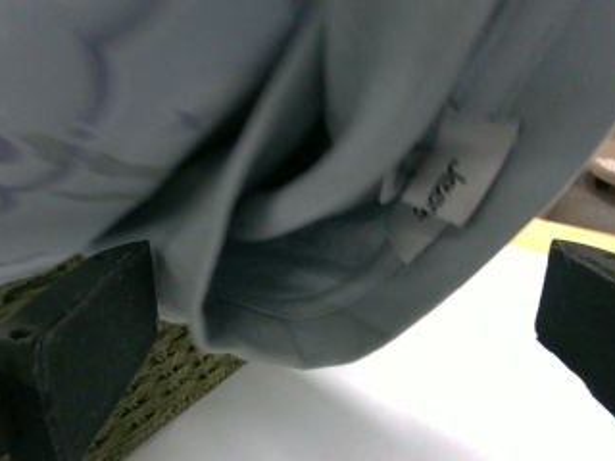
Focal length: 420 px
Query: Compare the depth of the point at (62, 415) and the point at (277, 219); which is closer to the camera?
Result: The point at (62, 415)
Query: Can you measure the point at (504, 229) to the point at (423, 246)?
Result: About 2.0 centimetres
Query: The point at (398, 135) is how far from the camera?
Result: About 8.6 centimetres
